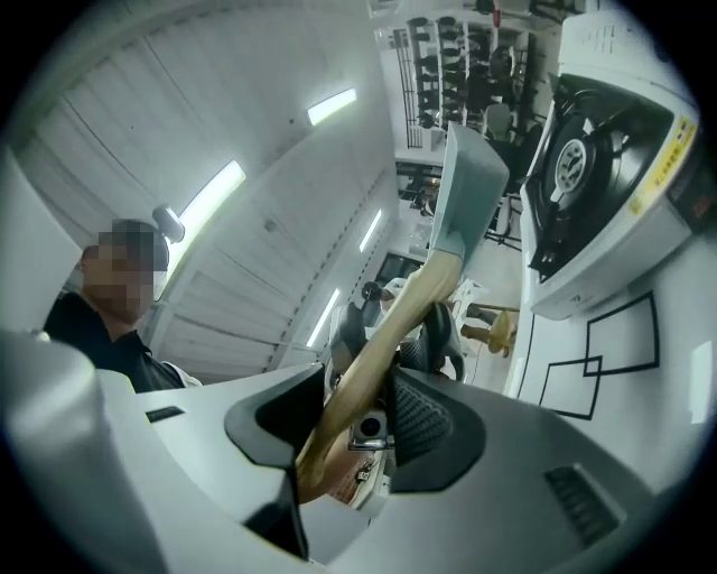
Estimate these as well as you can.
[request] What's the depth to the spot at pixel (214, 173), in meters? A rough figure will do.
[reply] approximately 1.19m
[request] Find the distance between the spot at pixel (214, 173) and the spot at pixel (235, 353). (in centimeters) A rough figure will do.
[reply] approximately 228cm
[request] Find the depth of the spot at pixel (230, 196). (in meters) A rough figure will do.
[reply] approximately 1.43m
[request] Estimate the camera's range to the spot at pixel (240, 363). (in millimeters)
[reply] approximately 2124mm
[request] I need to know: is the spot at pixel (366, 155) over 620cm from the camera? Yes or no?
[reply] no
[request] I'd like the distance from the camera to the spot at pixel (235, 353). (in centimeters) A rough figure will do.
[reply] approximately 203cm
